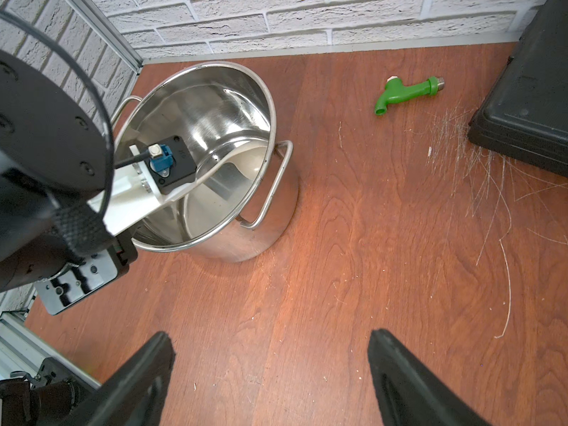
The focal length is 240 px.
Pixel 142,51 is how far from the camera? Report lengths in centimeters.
I'd say 69.6 centimeters.
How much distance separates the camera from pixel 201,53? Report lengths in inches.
Estimated at 25.4 inches.
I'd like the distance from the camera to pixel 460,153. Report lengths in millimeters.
Close to 381 millimeters.
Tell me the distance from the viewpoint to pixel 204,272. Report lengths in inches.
17.1 inches, roughly.
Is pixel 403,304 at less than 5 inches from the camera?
no
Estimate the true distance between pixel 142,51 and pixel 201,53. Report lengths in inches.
Looks like 8.2 inches.
